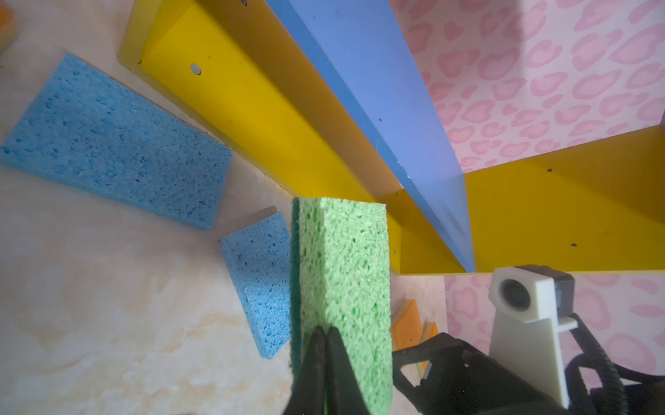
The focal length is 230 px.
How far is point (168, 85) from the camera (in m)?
0.200
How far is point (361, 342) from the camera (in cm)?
9.8
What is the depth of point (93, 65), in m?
0.173
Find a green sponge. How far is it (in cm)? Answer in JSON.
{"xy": [340, 268], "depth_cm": 9.5}
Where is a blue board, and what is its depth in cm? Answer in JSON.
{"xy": [347, 33], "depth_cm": 18.0}
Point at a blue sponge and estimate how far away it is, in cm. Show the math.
Pixel: (91, 137)
Endpoints: (102, 196), (138, 95)
Span in the image = sqrt((138 - 102)^2 + (196 - 95)^2) = 107 px
Actual span ≈ 7.6 cm
Distance = focal length * actual span / span in the image = 230 * 7.6 / 107 = 16.3 cm
